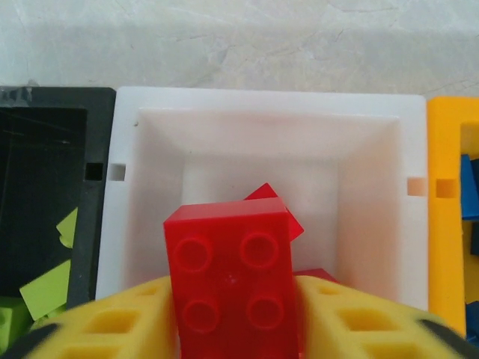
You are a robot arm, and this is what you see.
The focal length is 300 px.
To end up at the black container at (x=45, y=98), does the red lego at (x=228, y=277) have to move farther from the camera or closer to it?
farther

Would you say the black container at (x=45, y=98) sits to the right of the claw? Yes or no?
no

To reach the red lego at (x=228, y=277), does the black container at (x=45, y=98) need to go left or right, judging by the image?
right

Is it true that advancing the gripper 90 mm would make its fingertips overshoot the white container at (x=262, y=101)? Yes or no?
yes

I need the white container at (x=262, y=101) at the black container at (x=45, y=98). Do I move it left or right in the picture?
left

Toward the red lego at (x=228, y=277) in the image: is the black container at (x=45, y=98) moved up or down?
down

